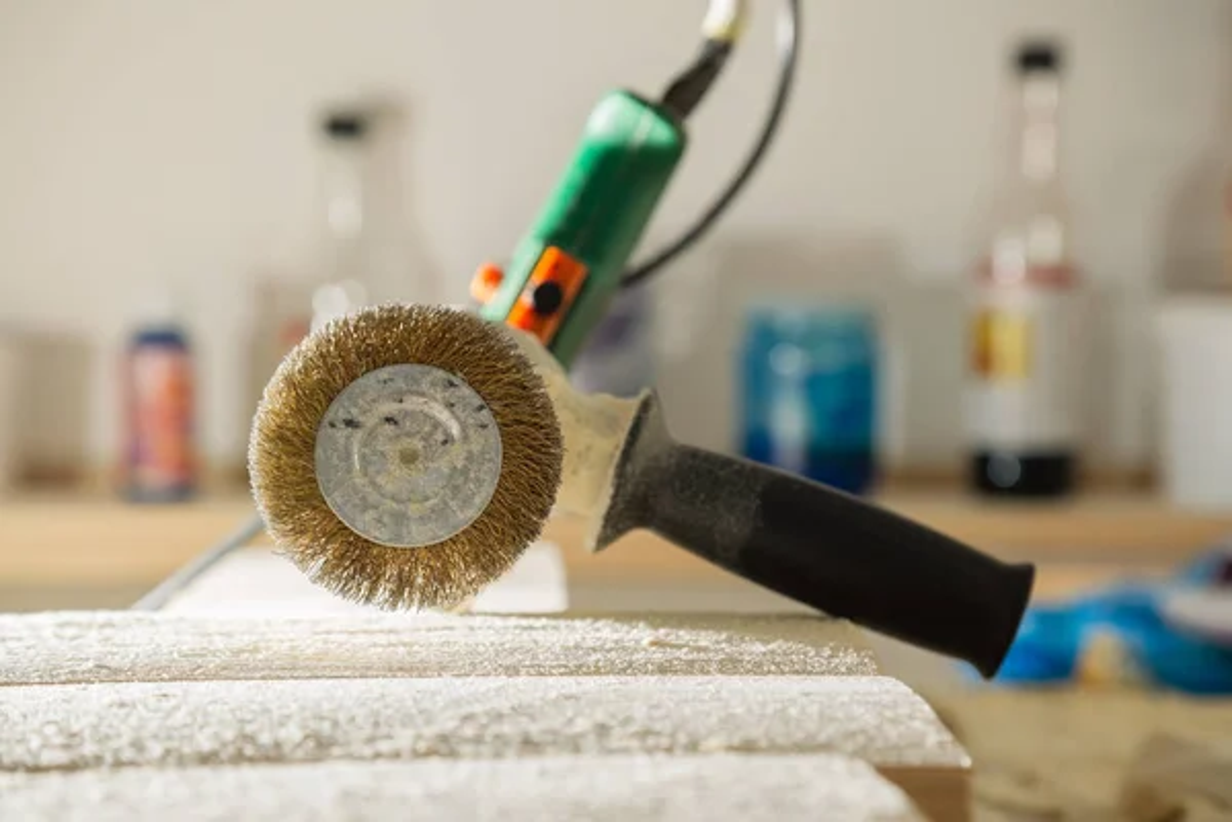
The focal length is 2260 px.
Figure out whether the blurred glass bottle near (x=1025, y=309) or the circular metal disc is nearer the camera.
circular metal disc
Figure out whether the brass wire bristle or the blue can is nearer the camera.
brass wire bristle
How wide do my fingers need to spread to hold the blurred glass bottle near (x=1025, y=309)? Report lengths in inches. Leave out the unit.
2.5
How much length does the black rubber handle have? Report lengths in inches. Leave out the unit.
5.4
will need to grip the black rubber handle, how wide is it
Report lengths in inches. Leave out the unit.
1.4
Width of the blue can greater than 8.4 in? Reply YES or NO.
NO
Tell me if the brass wire bristle would slide into a 2 in opening without touching the sides. Reply YES or NO.
NO
